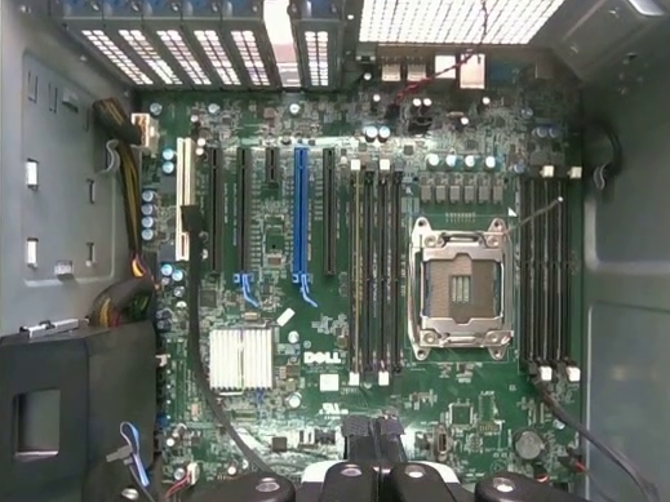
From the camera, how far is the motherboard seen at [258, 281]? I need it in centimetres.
36.8 centimetres
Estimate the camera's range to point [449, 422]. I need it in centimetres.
36.5 centimetres
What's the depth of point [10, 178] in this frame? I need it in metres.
0.232 metres
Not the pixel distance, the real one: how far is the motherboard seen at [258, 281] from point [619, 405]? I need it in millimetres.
256 millimetres
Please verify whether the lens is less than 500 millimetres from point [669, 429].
yes
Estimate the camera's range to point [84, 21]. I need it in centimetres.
26.7 centimetres
